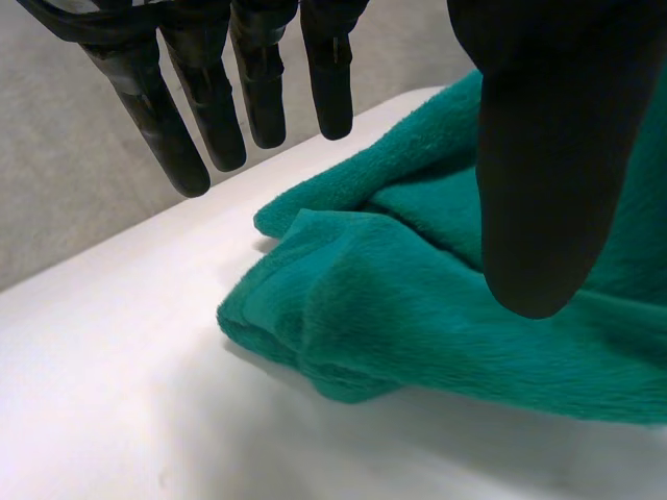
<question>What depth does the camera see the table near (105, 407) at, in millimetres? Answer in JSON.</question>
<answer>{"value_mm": 290}</answer>
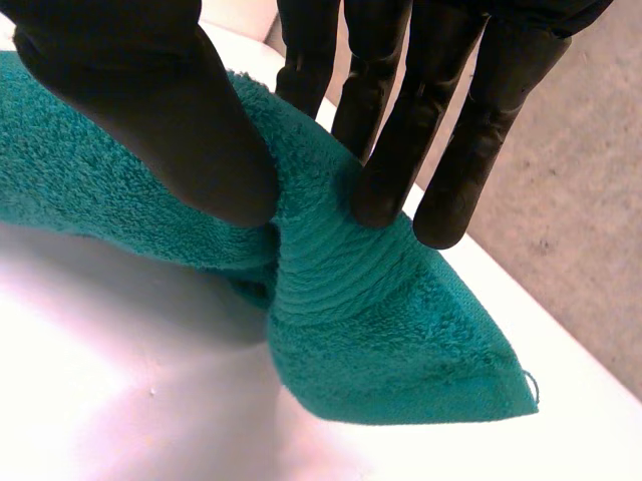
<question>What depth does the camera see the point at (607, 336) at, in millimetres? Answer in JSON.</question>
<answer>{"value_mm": 600}</answer>
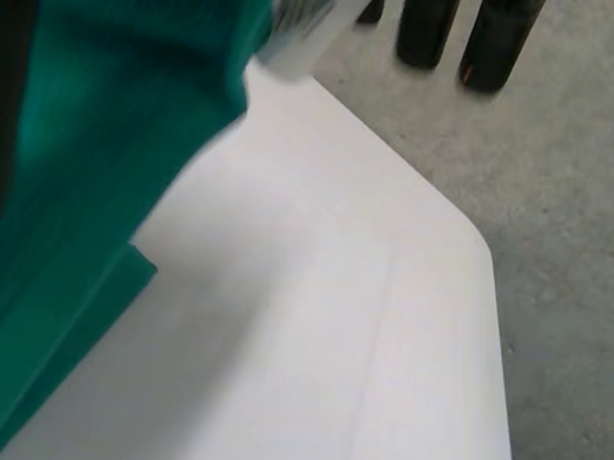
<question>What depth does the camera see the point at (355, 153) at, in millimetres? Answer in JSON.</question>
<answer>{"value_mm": 556}</answer>
